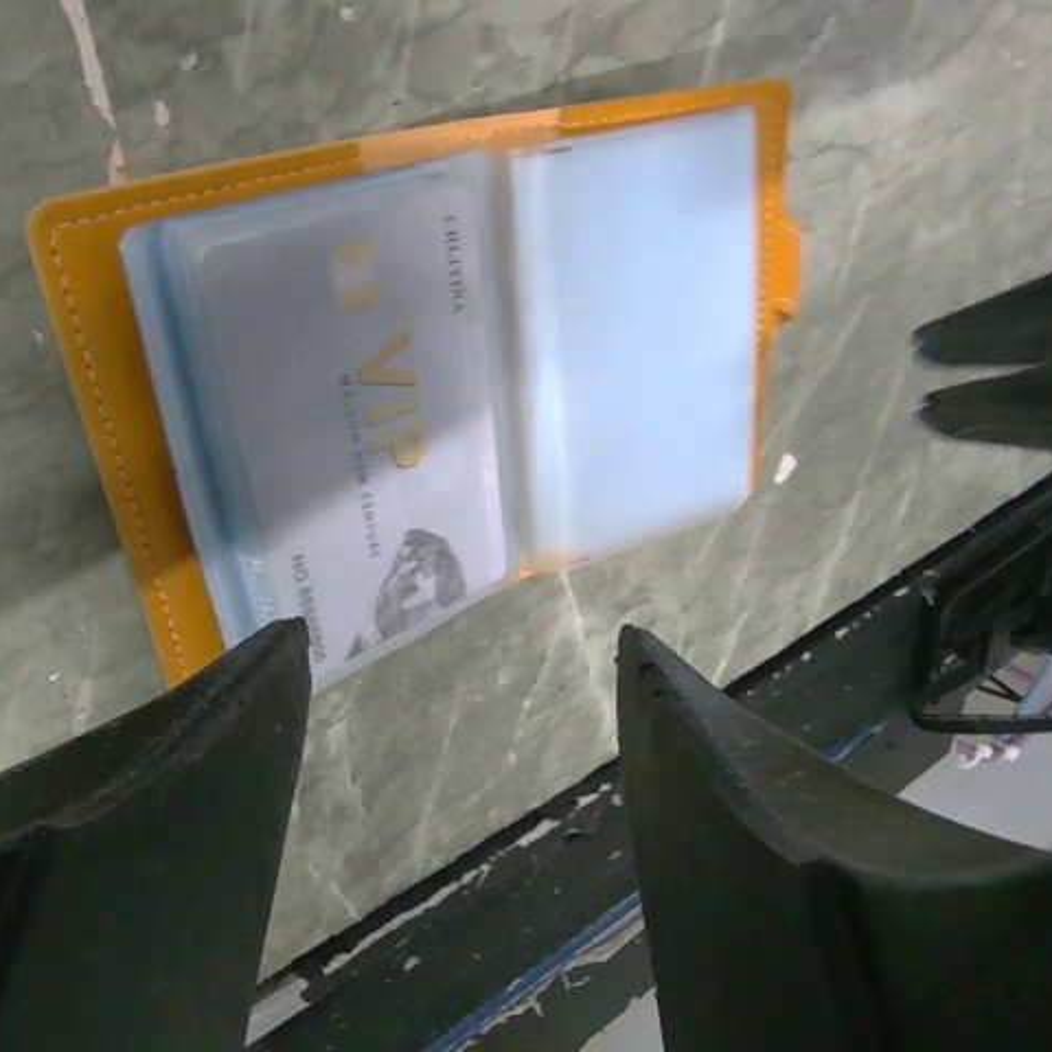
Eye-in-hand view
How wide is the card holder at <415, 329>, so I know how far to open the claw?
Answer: Roughly 0.096 m.
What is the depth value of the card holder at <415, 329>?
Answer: Roughly 0.175 m.
